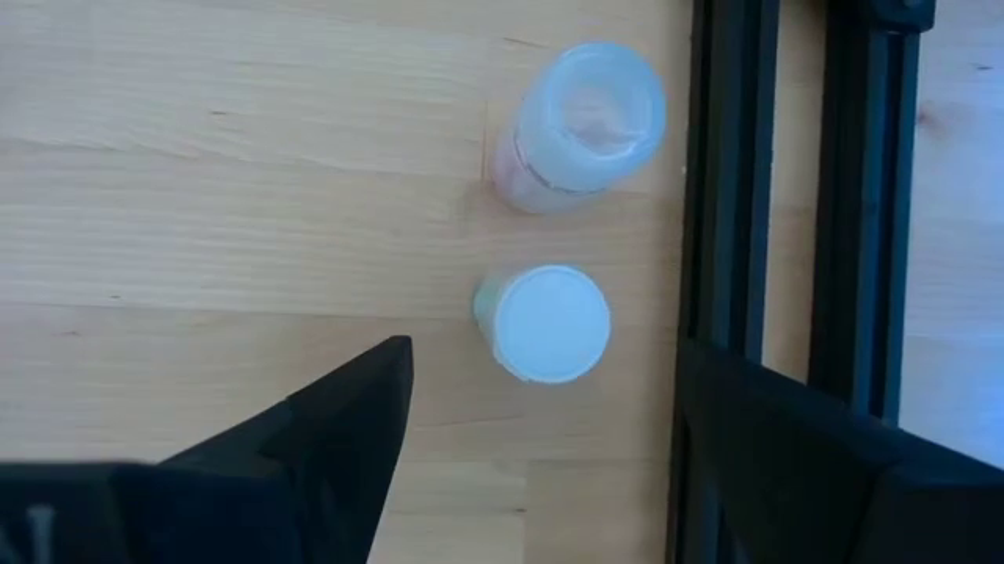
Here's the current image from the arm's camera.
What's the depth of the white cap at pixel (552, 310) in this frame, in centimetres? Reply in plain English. From the lens, the white cap at pixel (552, 310) is about 10.8 centimetres away.
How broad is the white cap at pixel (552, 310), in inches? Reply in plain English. A gripper closing on the white cap at pixel (552, 310) needs an opening of about 1.0 inches.
